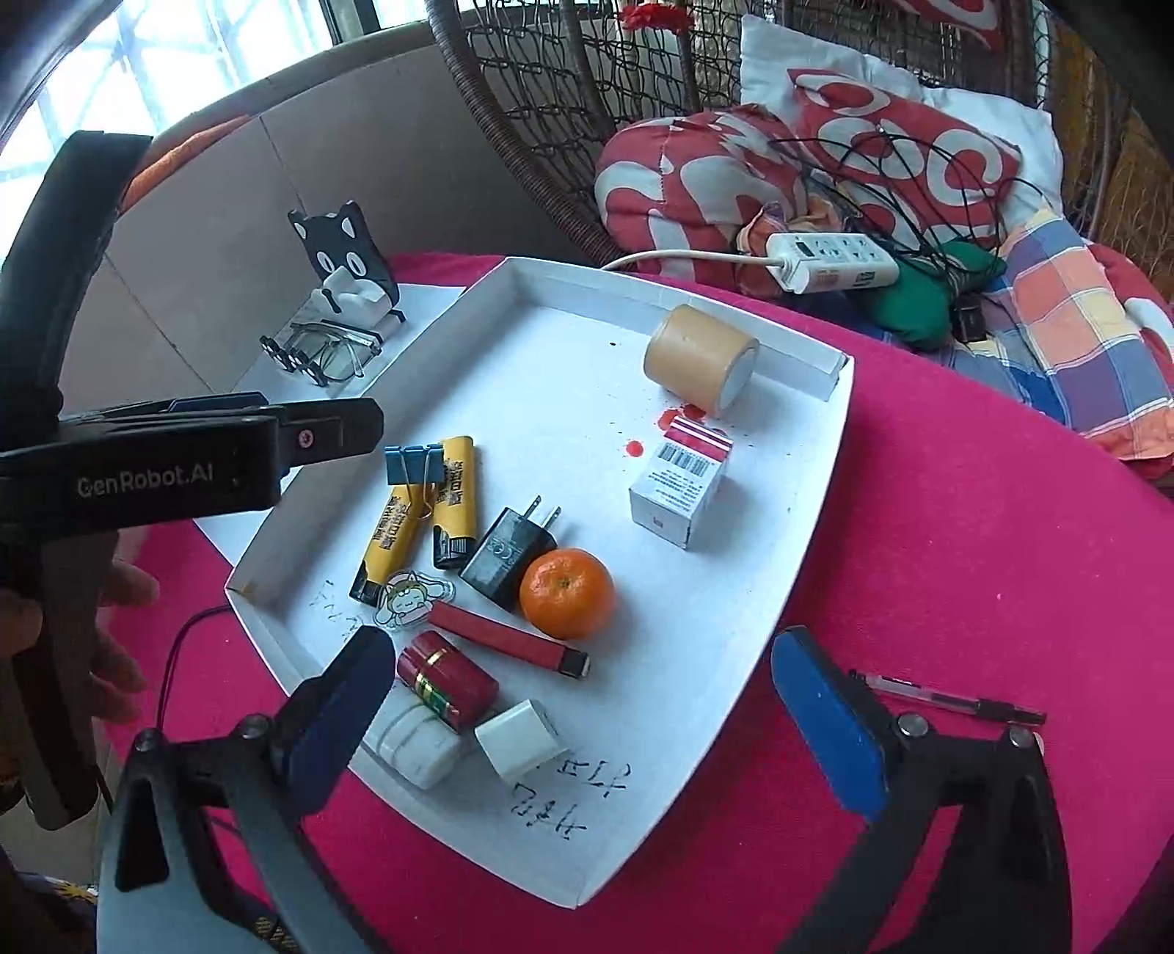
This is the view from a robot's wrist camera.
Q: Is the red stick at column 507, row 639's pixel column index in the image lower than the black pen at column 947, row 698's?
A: yes
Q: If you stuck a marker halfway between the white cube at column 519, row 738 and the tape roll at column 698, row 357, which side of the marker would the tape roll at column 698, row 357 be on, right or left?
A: right
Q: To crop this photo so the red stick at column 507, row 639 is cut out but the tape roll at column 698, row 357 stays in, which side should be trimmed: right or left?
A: left
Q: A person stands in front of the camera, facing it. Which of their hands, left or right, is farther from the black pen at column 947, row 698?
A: right
